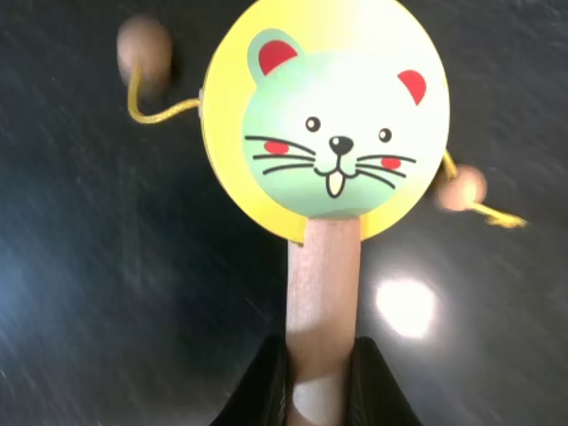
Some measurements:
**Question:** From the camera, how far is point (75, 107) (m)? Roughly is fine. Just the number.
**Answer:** 0.11

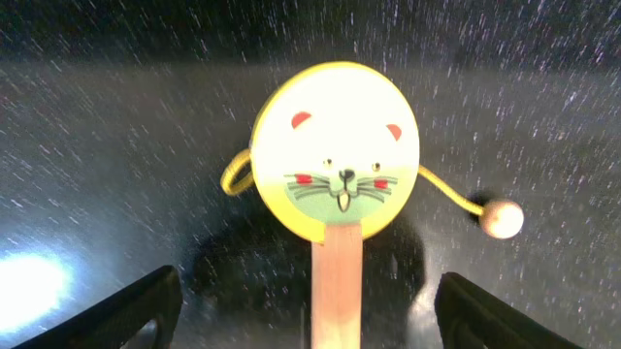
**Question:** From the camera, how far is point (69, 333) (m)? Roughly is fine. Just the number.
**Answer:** 0.06

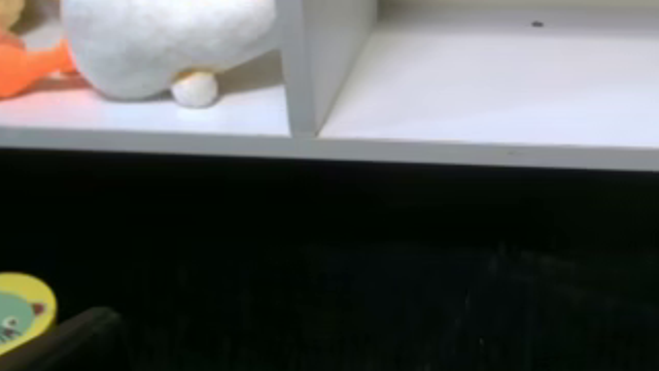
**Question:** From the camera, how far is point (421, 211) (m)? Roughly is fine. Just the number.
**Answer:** 0.42

